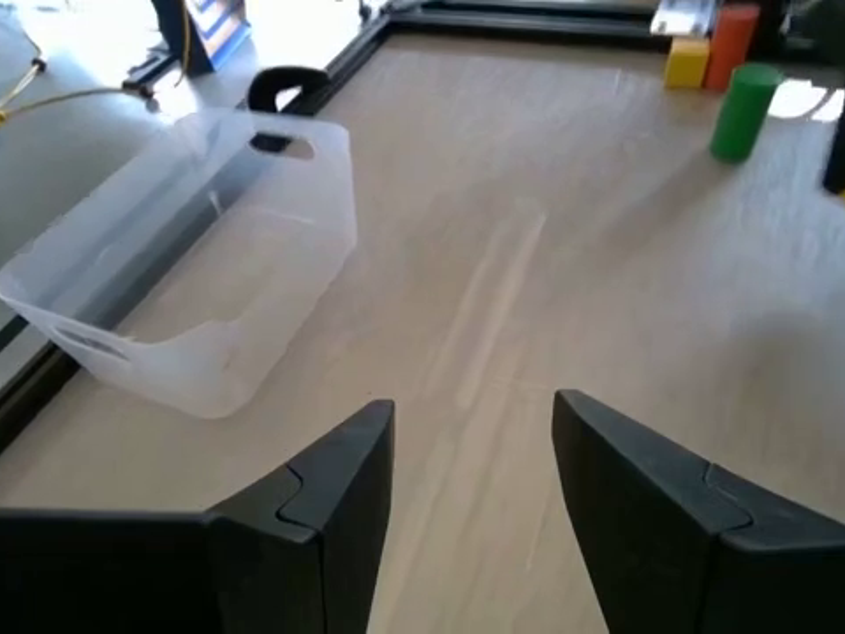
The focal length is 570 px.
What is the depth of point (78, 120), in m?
2.417
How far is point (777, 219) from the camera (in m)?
0.387
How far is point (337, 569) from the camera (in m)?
0.061
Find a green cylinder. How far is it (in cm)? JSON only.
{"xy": [754, 85], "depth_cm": 39.2}
